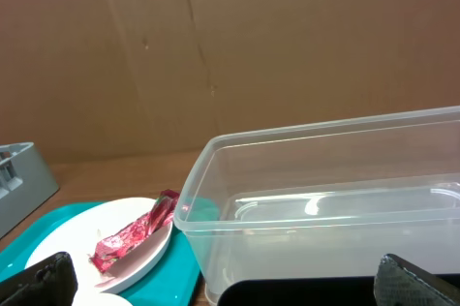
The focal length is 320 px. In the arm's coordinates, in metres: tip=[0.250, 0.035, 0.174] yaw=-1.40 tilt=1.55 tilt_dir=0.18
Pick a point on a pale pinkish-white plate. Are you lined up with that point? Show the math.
Pale pinkish-white plate: pixel (98, 223)
Where the gripper would land if lowered straight down: below the image
Gap right in the image ≈ -0.230 m
Gap up in the image ≈ 0.302 m
Image right, in the arm's axes = (cos(yaw), sin(yaw)) = (cos(-1.40), sin(-1.40)) = (0.170, -0.985)
Image up, in the arm's axes = (-sin(yaw), cos(yaw)) = (0.985, 0.170)
Move = gap right · image right + gap up · image up = -0.230 · (0.170, -0.985) + 0.302 · (0.985, 0.170) = (0.258, 0.278) m
Goal = tip + move = (0.250, 0.035) + (0.258, 0.278) = (0.508, 0.313) m
Distance to move = √(0.258² + 0.278²) = 0.379 m
Lined up (within 0.02 m)? 0.379 ≥ 0.02, so no
